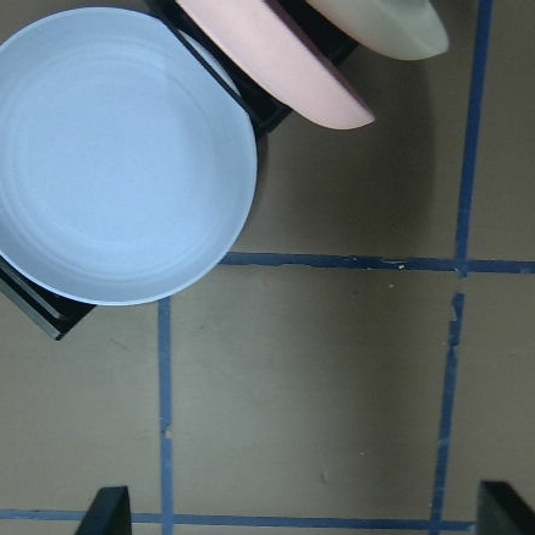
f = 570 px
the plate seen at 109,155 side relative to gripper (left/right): left
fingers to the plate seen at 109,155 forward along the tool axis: 281 mm
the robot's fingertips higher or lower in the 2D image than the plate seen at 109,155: lower
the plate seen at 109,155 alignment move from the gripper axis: left by 124 mm, then up by 131 mm
